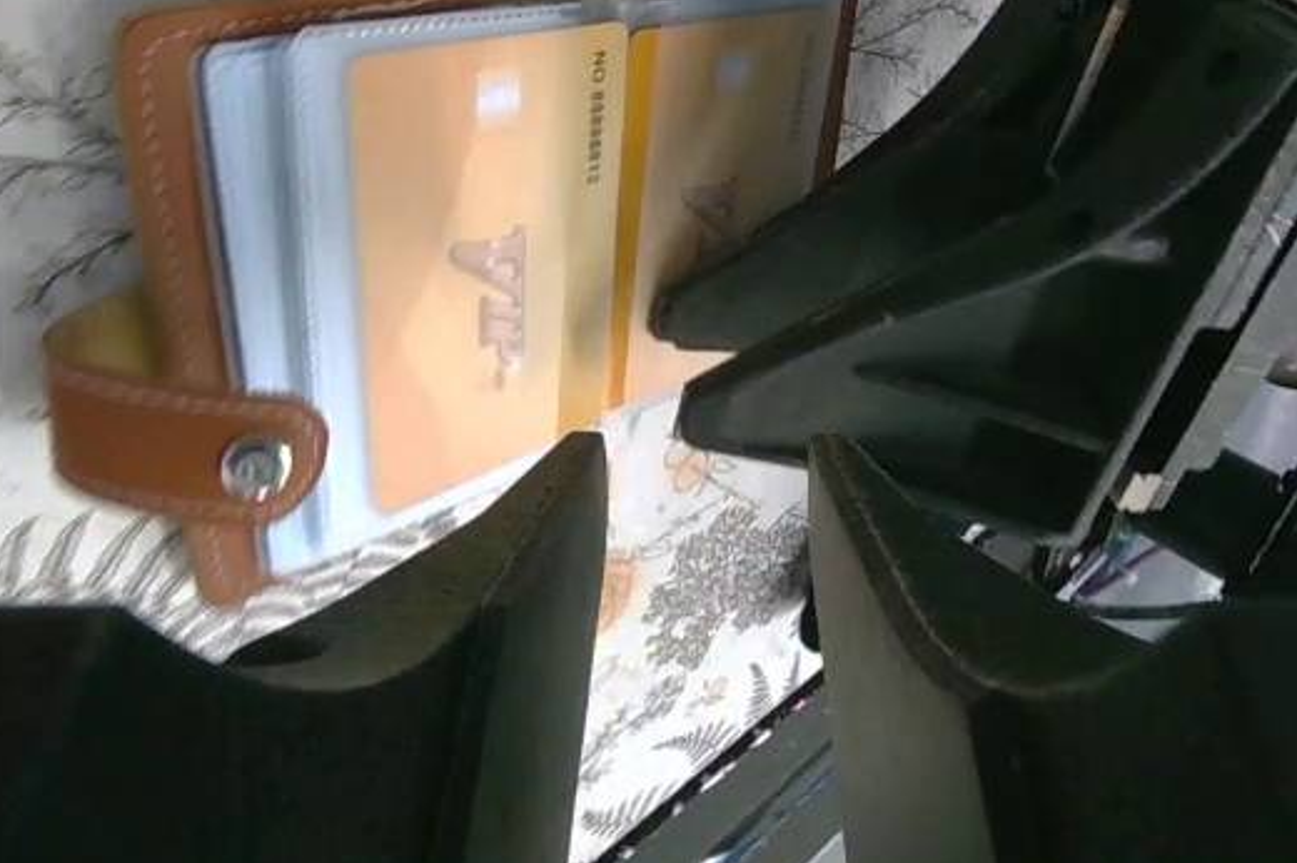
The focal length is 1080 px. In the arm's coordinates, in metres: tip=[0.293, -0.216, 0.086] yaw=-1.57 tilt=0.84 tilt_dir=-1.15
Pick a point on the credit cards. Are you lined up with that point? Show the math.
Credit cards: pixel (472, 298)
Where the gripper would land if lowered vertically: (453, 278)
Error right in the image ~ 0.003 m
Error up in the image ~ -0.006 m
Image right, in the arm's axes = (cos(yaw), sin(yaw)) = (cos(-1.57), sin(-1.57)) = (0.001, -1.000)
Image up, in the arm's axes = (-sin(yaw), cos(yaw)) = (1.000, 0.001)
Move = error right * image right + error up * image up = 0.003 * (0.001, -1.000) + (-0.006) * (1.000, 0.001) = (-0.006, -0.003) m
Target = tip + move = (0.293, -0.216) + (-0.006, -0.003) = (0.287, -0.219) m
Distance to move = sqrt((-0.006)**2 + (-0.003)**2) = 0.007 m
Lined up (within 0.02 m)? 0.007 < 0.02, so yes
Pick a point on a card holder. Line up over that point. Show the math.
Card holder: pixel (178, 173)
Where the gripper would land if lowered vertically: (453, 278)
Error right in the image ~ -0.038 m
Error up in the image ~ 0.031 m
Image right, in the arm's axes = (cos(yaw), sin(yaw)) = (cos(-1.57), sin(-1.57)) = (0.001, -1.000)
Image up, in the arm's axes = (-sin(yaw), cos(yaw)) = (1.000, 0.001)
Move = error right * image right + error up * image up = -0.038 * (0.001, -1.000) + 0.031 * (1.000, 0.001) = (0.031, 0.038) m
Target = tip + move = (0.293, -0.216) + (0.031, 0.038) = (0.324, -0.178) m
Distance to move = sqrt(0.031**2 + 0.038**2) = 0.049 m
Lined up before moving (within 0.02 m)? 0.049 >= 0.02, so no
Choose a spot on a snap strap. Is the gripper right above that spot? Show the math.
Snap strap: pixel (185, 432)
Where the gripper would land if lowered vertically: (453, 278)
Error right in the image ~ -0.051 m
Error up in the image ~ 0.000 m
Image right, in the arm's axes = (cos(yaw), sin(yaw)) = (cos(-1.57), sin(-1.57)) = (0.001, -1.000)
Image up, in the arm's axes = (-sin(yaw), cos(yaw)) = (1.000, 0.001)
Move = error right * image right + error up * image up = -0.051 * (0.001, -1.000) + 0.000 * (1.000, 0.001) = (0.000, 0.051) m
Target = tip + move = (0.293, -0.216) + (0.000, 0.051) = (0.293, -0.165) m
Distance to move = sqrt(0.000**2 + 0.051**2) = 0.051 m
Lined up (within 0.02 m)? 0.051 >= 0.02, so no
